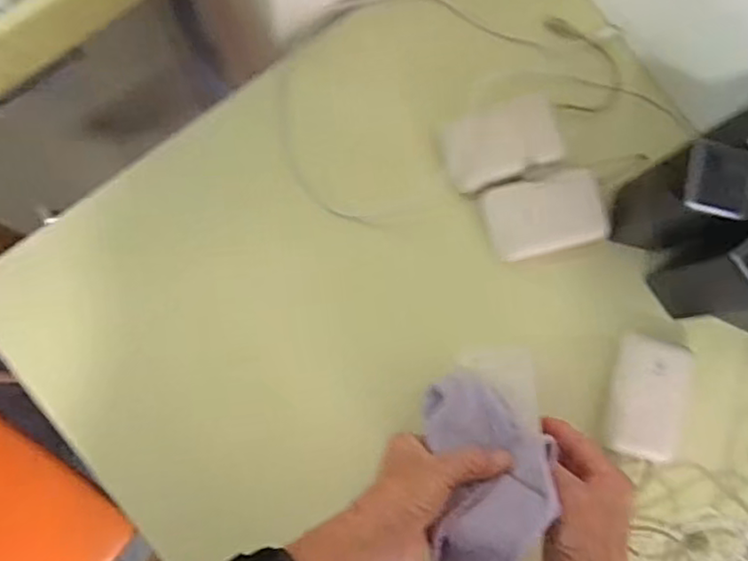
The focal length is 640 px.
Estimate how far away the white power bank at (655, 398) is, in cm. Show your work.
Endpoints: (659, 341), (636, 459)
Real span ~ 10.3 cm
Span in pixels = sqrt((659 - 636)**2 + (459 - 341)**2) = 120 px
Depth = focal length * real span / span in pixels = 640 * 10.3 / 120 = 54.9 cm
